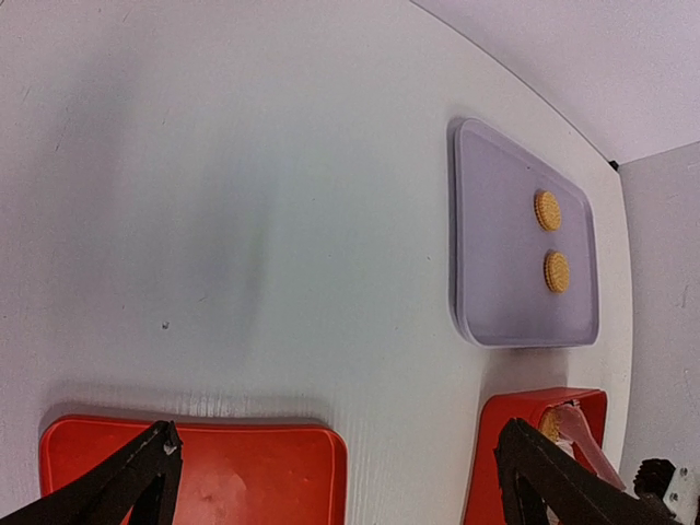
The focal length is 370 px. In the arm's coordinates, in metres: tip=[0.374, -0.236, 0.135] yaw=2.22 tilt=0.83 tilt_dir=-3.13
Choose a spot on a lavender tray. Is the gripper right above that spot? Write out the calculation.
Lavender tray: at (492, 273)
Where the gripper would land: (218, 384)
Offset right in the picture ≈ 0.244 m
Offset up in the picture ≈ 0.081 m
Picture right, in the arm's axes = (cos(yaw), sin(yaw)) = (cos(2.22), sin(2.22)) = (-0.605, 0.797)
Picture up, in the arm's axes = (-sin(yaw), cos(yaw)) = (-0.797, -0.605)
Move = offset right × picture right + offset up × picture up = 0.244 × (-0.605, 0.797) + 0.081 × (-0.797, -0.605) = (-0.212, 0.145) m
Goal = tip + move = (0.374, -0.236) + (-0.212, 0.145) = (0.162, -0.091) m
Distance to move = √((-0.212)² + 0.145²) = 0.257 m
Lined up (within 0.02 m)? 0.257 ≥ 0.02, so no
